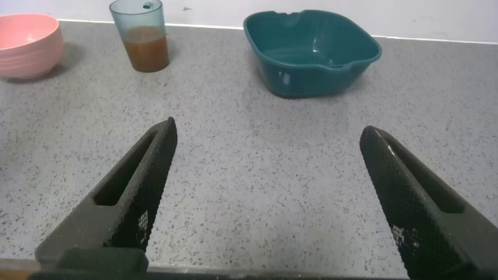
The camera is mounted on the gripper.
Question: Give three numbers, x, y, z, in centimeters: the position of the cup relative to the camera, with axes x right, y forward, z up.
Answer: (-17.2, 40.7, 19.5)

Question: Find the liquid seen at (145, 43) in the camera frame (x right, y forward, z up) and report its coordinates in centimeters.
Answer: (-17.4, 43.2, 17.1)

